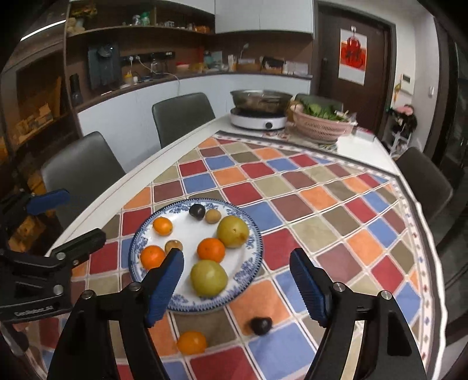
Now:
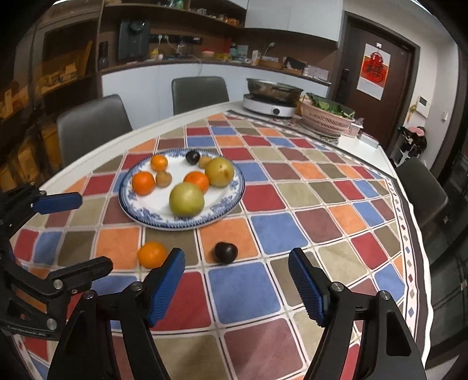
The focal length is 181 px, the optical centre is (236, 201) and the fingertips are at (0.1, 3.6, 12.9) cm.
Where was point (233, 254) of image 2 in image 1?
[269, 325]
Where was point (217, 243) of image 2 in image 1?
[252, 318]
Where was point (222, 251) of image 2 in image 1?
[259, 328]
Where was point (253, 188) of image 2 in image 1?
[269, 239]
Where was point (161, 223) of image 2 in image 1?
[189, 307]
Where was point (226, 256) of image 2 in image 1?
[263, 331]
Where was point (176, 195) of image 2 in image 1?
[197, 276]
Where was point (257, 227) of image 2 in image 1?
[284, 287]
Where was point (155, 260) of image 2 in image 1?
[197, 349]
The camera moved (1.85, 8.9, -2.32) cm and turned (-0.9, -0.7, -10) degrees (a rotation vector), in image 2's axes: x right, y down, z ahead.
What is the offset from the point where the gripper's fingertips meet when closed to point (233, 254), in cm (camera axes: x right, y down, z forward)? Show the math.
Same point in image 1: (269, 325)
Lens distortion: too large to triangulate
Depth by eye ≈ 19.6 cm
Right of the camera ≈ -0.3 cm
Down from the camera ≈ 5.9 cm
Offset = (right, down, depth) - fingertips = (-0.3, 5.9, 19.6) - (0.1, 3.6, 12.9) = (-0.4, 2.3, 6.7) cm
Between the fingers? no
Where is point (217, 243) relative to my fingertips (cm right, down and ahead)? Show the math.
Same point in image 1: (252, 318)
Lens distortion: too large to triangulate
Depth by eye ≈ 20.4 cm
Right of the camera = (x - centre x) · depth / focal length = (217 - 236) · 20.4 / 181 = -2.1 cm
Down from the camera = (y - centre y) · depth / focal length = (243 - 201) · 20.4 / 181 = 4.7 cm
Offset = (right, down, depth) - fingertips = (-2.1, 4.7, 20.4) - (0.1, 3.6, 12.9) = (-2.2, 1.1, 7.5) cm
Between the fingers? no
